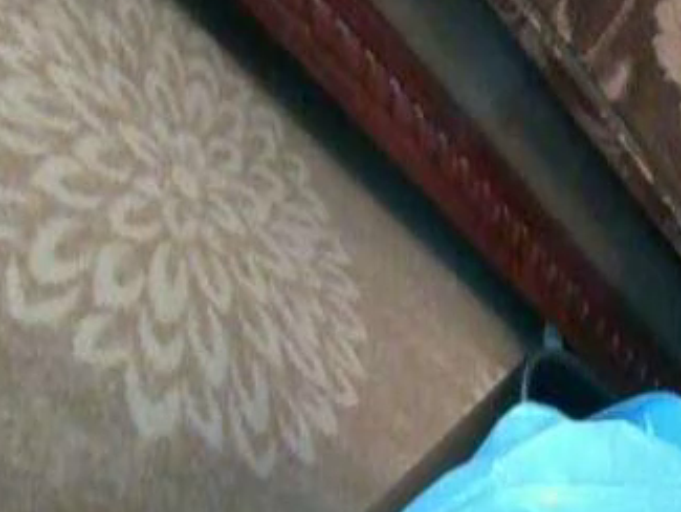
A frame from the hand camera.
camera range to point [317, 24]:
72.9 centimeters
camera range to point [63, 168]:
52.3 centimeters
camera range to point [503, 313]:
103.6 centimeters
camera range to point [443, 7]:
73.6 centimeters
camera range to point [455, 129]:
80.4 centimeters
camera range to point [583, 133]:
81.7 centimeters
